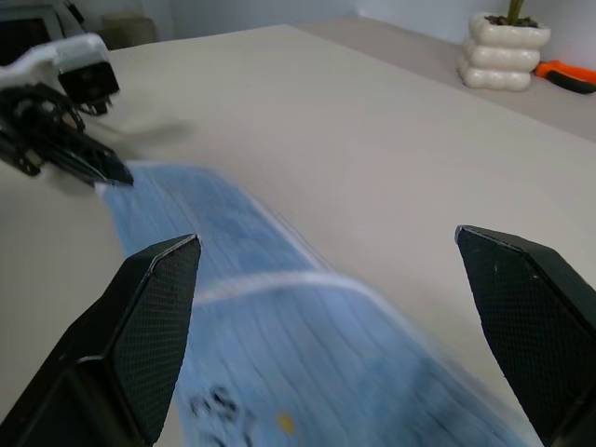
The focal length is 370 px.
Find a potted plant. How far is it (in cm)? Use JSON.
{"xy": [497, 60], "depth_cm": 48.9}
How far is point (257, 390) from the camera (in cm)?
17.4
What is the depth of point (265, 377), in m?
0.178
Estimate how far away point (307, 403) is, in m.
0.168
